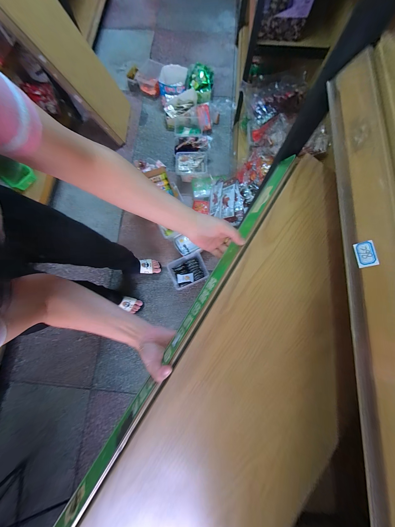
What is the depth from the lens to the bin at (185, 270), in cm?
99.3
